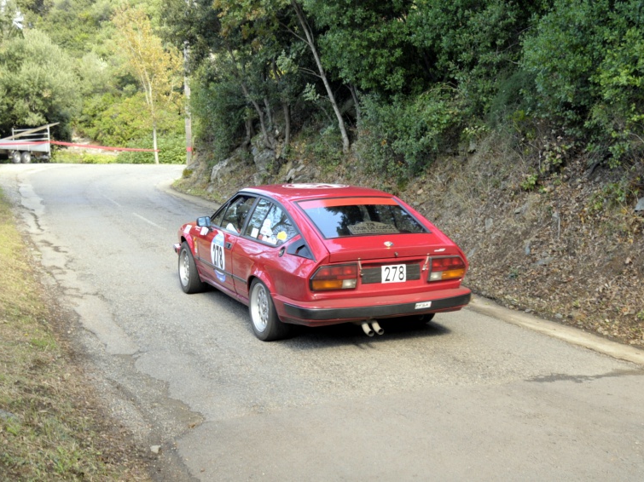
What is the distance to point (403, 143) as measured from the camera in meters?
14.0

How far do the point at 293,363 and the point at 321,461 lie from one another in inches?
77.3

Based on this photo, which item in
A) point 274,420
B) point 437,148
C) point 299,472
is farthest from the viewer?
point 437,148

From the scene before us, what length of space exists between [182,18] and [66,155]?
30.3m

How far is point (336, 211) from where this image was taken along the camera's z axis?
6986 mm

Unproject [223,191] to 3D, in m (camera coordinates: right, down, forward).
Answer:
(-3.27, -1.66, 22.81)

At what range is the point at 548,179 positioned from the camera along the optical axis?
34.9 feet

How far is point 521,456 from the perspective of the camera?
4259mm

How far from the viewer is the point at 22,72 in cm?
4593

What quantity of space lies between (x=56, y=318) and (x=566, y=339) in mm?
5537

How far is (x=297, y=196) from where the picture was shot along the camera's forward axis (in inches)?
285

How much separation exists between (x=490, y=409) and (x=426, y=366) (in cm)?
105

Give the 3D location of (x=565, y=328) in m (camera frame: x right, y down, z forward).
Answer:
(2.65, 0.95, 7.45)

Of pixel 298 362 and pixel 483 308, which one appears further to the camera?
pixel 483 308

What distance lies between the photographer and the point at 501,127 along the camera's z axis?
1194 centimetres

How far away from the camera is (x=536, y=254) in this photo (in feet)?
30.9

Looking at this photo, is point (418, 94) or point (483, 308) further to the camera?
point (418, 94)

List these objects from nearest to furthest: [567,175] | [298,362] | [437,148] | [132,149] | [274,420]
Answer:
[274,420], [298,362], [567,175], [437,148], [132,149]

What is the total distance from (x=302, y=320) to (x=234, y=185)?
16969 mm

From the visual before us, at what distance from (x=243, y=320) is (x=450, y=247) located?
249cm

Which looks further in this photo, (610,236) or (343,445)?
(610,236)

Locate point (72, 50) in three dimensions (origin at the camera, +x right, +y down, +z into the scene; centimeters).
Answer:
(-2714, -2078, 7444)

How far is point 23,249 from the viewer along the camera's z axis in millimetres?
11972
